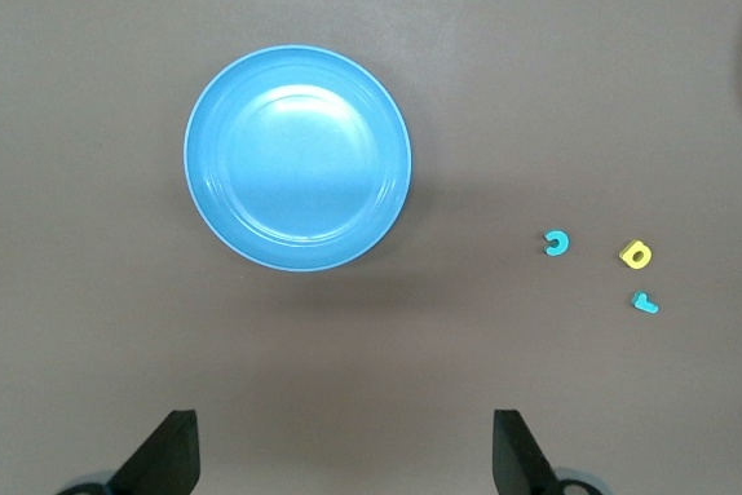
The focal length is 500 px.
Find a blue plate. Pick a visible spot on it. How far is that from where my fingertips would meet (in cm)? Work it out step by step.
Where the fingertips would meet: at (347, 421), depth: about 16.4 cm
Blue plate: at (299, 160), depth: about 45.9 cm
Ahead = object depth - fingertip depth = 45.9 - 16.4 = 29.5 cm
Right of the fingertips: about -6.3 cm
Down from the fingertips: about -12.7 cm
Total distance = sqrt(ahead^2 + right^2 + down^2) = sqrt(29.5^2 + (-6.3)^2 + (-12.7)^2) = 32.7 cm
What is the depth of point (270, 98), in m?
0.445
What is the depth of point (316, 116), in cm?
45.0
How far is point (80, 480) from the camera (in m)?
0.544
